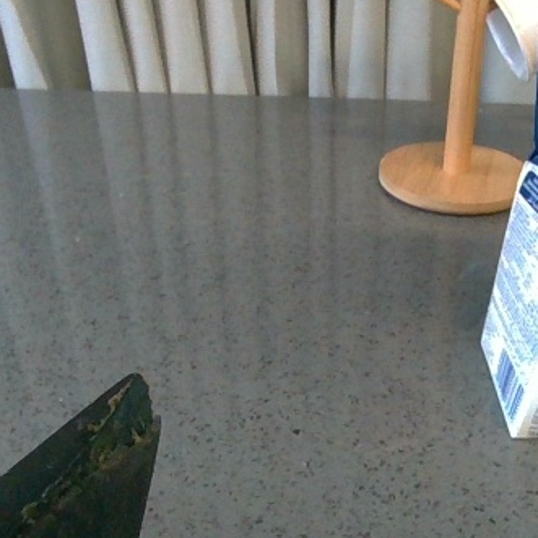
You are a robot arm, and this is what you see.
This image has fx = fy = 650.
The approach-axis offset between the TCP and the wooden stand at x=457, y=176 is 413 mm.
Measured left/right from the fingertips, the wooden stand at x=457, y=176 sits 76 mm right.
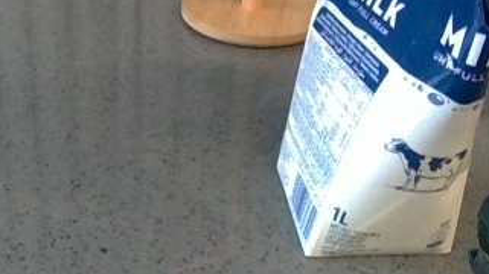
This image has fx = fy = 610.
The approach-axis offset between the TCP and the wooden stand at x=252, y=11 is 412 mm.
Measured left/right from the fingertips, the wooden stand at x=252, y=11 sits 73 mm right.
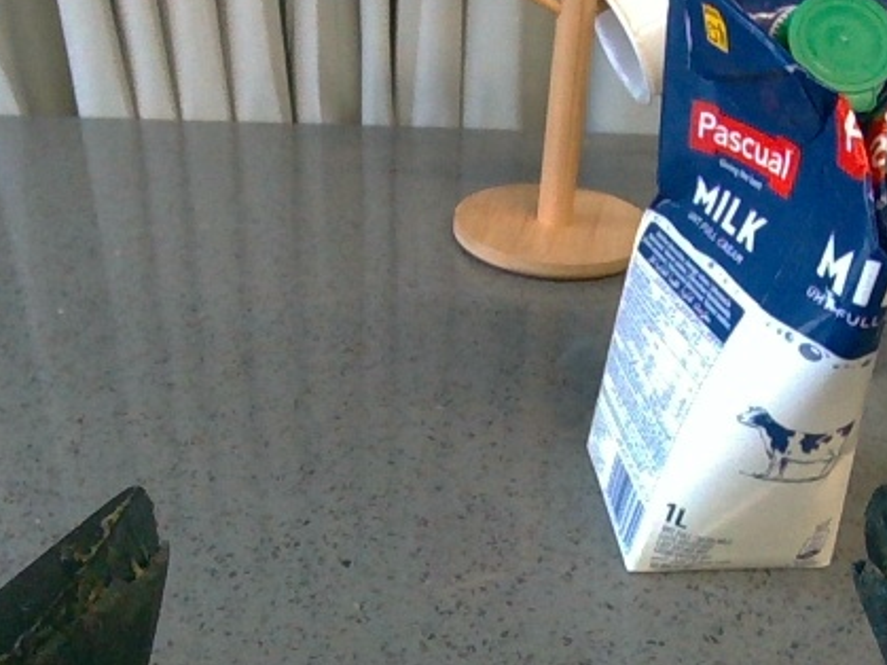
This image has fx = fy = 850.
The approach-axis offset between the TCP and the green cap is 151 mm.
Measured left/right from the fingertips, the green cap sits 102 mm right.
